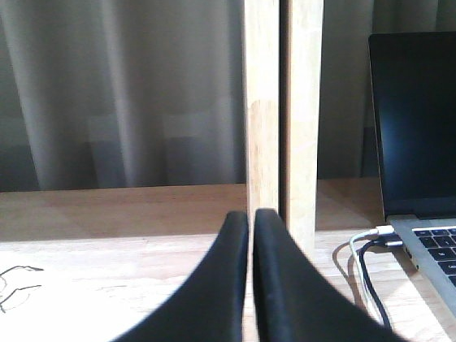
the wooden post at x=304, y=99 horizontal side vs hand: right
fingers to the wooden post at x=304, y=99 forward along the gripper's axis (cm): 12.3
